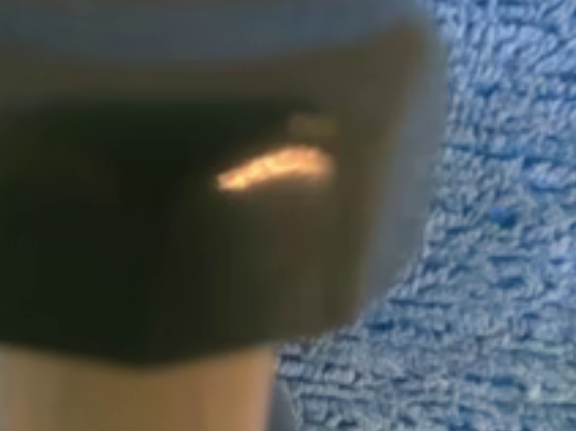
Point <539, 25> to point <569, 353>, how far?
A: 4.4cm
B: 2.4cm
A
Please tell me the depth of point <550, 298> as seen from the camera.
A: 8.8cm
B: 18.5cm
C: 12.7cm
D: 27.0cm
C
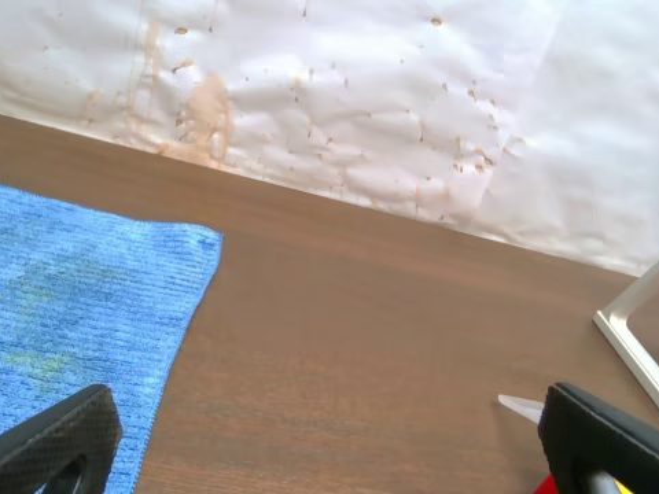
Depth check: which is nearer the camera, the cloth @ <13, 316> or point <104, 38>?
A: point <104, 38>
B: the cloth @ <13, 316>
B
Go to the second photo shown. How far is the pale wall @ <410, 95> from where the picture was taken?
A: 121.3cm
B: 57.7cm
B
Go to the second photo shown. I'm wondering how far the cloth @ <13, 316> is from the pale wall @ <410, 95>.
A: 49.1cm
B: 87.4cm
A
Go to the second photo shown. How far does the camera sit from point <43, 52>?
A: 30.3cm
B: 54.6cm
B
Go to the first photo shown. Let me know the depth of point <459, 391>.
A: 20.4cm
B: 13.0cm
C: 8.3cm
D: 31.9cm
B
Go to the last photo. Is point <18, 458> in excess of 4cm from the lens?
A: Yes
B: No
A
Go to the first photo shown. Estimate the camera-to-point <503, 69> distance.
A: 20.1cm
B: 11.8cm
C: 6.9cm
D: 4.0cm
B
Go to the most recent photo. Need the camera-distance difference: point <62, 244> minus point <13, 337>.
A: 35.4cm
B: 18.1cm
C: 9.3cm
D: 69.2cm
C
